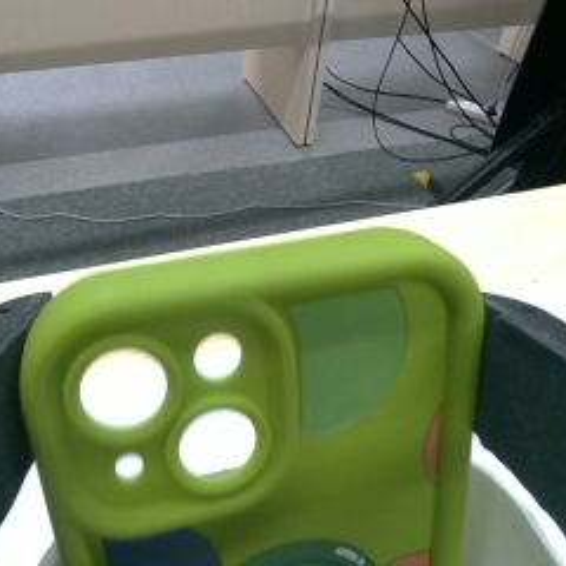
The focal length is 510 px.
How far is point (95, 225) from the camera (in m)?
1.407
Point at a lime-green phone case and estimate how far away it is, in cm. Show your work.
Position in the image: (248, 378)
Edges: (22, 397), (475, 397)
Span in the image = 475 - 22 = 453 px
Real span ≈ 6.8 cm
Distance = focal length * real span / span in the image = 510 * 6.8 / 453 = 7.7 cm
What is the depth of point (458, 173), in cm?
157.7
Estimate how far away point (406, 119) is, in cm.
180.6
